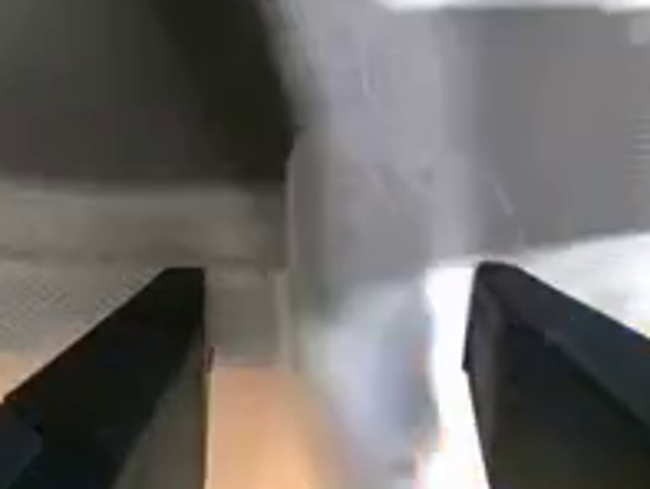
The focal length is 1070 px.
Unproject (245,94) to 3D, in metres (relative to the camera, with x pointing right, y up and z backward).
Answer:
(-0.009, 0.016, -0.114)

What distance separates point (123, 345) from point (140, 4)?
39 mm

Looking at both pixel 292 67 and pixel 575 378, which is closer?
pixel 575 378

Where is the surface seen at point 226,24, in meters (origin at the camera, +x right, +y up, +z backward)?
(-0.011, 0.023, -0.111)

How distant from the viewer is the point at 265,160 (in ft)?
0.383

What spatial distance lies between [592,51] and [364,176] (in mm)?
33

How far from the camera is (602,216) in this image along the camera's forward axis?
139 mm

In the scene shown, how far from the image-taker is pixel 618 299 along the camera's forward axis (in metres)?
0.144

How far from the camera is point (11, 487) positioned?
6.3cm

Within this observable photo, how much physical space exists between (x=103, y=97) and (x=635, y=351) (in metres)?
0.056

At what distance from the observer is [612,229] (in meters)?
0.140

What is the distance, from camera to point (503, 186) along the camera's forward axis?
132 mm

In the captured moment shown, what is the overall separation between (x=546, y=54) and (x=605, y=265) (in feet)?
0.098

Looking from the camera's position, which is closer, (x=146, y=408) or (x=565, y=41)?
(x=146, y=408)

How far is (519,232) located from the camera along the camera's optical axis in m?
0.135

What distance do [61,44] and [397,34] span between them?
38 mm

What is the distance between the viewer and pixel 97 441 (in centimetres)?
6.9

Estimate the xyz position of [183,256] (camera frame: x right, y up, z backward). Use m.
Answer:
(-0.016, -0.001, -0.117)

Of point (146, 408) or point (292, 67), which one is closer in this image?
point (146, 408)

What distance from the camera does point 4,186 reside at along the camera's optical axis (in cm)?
10.7

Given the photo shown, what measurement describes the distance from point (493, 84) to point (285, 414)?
4.7 cm
